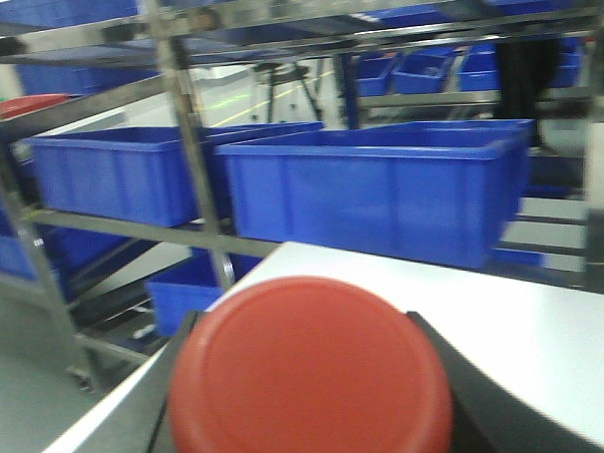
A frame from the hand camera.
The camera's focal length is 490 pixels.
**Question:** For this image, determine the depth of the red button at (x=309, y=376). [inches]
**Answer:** 3.1 in

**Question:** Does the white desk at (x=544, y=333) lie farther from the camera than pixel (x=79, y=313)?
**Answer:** no

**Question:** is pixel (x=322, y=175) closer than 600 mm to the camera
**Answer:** no

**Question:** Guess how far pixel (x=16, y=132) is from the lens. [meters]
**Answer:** 1.283 m

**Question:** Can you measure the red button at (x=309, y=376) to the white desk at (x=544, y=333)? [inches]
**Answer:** 19.6 in

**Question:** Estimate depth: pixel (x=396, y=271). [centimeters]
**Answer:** 61.9 cm

